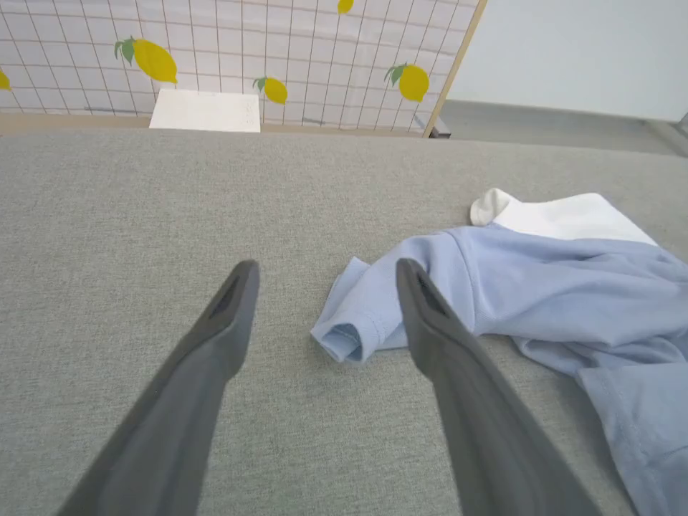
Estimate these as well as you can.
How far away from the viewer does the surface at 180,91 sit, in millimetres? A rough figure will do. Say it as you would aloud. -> six hundred ninety-two millimetres
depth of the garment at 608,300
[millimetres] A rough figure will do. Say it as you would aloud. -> two hundred twenty-nine millimetres
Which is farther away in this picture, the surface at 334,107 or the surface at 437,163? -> the surface at 334,107
